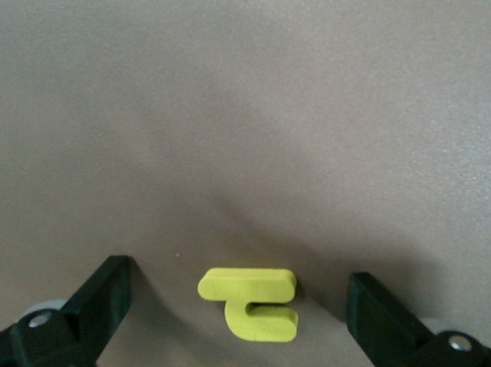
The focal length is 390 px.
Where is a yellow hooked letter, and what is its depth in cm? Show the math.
Location: (250, 303)
Edge pixels: (247, 268), (247, 340)
Apparent size = 340 - 268 = 72 px
Real size: about 2.4 cm
Distance from the camera = focal length * real size / apparent size = 390 * 2.4 / 72 = 13.0 cm
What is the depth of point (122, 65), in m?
0.136
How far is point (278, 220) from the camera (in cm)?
13.5
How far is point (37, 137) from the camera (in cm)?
14.2
